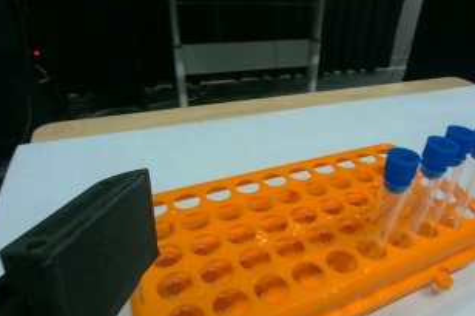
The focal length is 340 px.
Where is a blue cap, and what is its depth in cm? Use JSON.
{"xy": [403, 159], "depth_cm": 16.0}
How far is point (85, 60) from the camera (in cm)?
165.4
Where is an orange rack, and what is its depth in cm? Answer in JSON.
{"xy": [261, 279], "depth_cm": 18.3}
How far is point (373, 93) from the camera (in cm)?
62.6
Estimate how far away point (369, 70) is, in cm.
269.2
